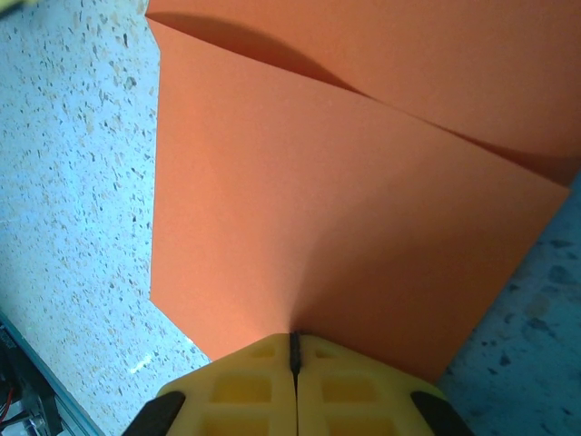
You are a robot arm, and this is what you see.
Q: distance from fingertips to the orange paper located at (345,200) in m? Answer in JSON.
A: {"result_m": 0.044}
